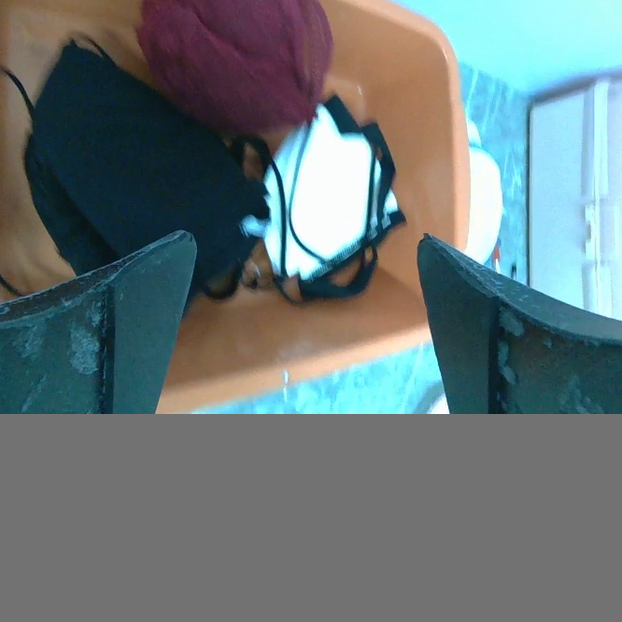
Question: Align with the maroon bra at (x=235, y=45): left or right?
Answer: left

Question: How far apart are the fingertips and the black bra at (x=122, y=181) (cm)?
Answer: 12.6 cm

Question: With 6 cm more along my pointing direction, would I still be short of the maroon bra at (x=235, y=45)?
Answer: yes

